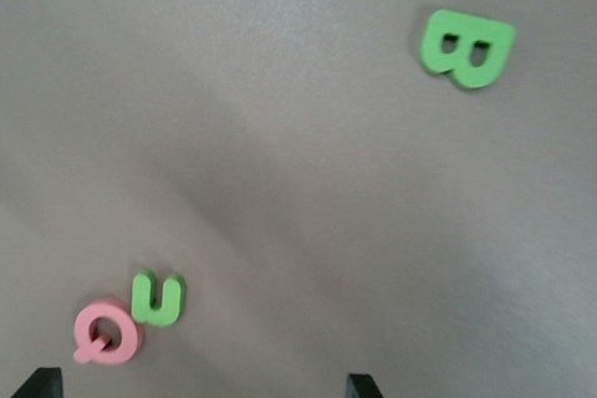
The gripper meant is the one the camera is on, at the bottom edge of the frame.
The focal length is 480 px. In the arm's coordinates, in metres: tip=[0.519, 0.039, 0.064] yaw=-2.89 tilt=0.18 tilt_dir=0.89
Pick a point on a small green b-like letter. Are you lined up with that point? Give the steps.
Small green b-like letter: pixel (457, 34)
Going straight down, the gripper lands at: (234, 312)
Gap right in the picture ≈ 0.092 m
Gap up in the picture ≈ 0.123 m
Picture right, in the arm's axes = (cos(yaw), sin(yaw)) = (cos(-2.89), sin(-2.89)) = (-0.969, -0.249)
Picture up, in the arm's axes = (-sin(yaw), cos(yaw)) = (0.249, -0.969)
Move = gap right · picture right + gap up · picture up = 0.092 · (-0.969, -0.249) + 0.123 · (0.249, -0.969) = (-0.059, -0.142) m
New position = tip + move = (0.519, 0.039) + (-0.059, -0.142) = (0.460, -0.103) m
Length of the move = √((-0.059)² + (-0.142)²) = 0.154 m
Lined up (within 0.02 m)? 0.154 ≥ 0.02, so no
